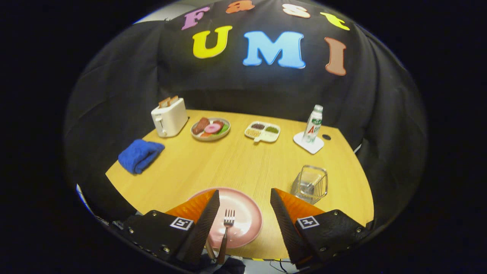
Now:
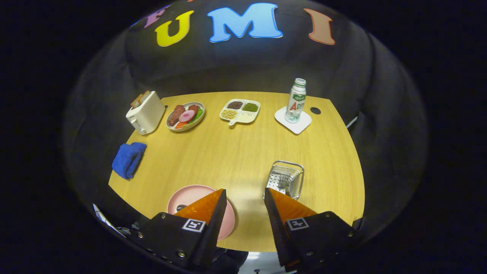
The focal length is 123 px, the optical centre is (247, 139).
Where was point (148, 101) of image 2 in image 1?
[177, 104]
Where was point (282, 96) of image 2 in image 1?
[298, 123]
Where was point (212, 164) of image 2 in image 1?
[238, 172]
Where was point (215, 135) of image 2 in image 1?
[241, 149]
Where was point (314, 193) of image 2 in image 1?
[331, 201]
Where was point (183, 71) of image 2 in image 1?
[212, 87]
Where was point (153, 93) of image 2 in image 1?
[182, 99]
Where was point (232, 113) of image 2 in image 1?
[256, 133]
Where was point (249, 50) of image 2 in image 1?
[275, 77]
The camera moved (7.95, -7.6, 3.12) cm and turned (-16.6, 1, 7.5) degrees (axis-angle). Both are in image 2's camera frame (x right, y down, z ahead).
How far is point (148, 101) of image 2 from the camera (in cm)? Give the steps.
In image 1: (177, 104)
Lens distortion: too large to triangulate
Depth ~ 39.0 cm
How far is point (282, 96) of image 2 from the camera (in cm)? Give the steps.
In image 1: (298, 123)
Lens distortion: too large to triangulate
Depth ~ 59.4 cm
